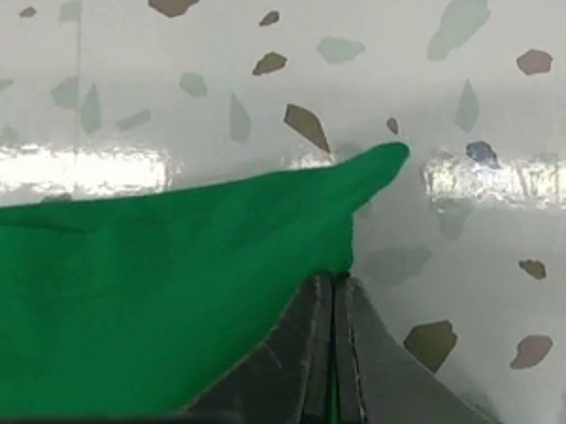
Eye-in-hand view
Point (x=474, y=176) vs point (x=261, y=379): how much deeper into the scene is the first? (Unit: cm)
=> 12.9 cm
Which is the more distant of point (x=6, y=259) and point (x=366, y=343)?
=> Point (x=6, y=259)
How far apart, point to point, are point (x=366, y=343) and point (x=6, y=259)? (Unit: cm)
=> 16.5 cm
How far back from the lens is point (x=123, y=200)? (Unit: cm)
=> 23.3 cm
How far is point (x=261, y=379) from point (x=78, y=391)? (Unit: cm)
=> 16.3 cm
What's the camera's distance to point (x=78, y=391)? (Unit: cm)
=> 23.9 cm
Give the depth of point (x=248, y=191) relative to the camera. (Unit: cm)
=> 22.7 cm
What is the distance between point (x=474, y=176) and point (x=123, y=200), measured point to point? (Unit: cm)
=> 10.8 cm
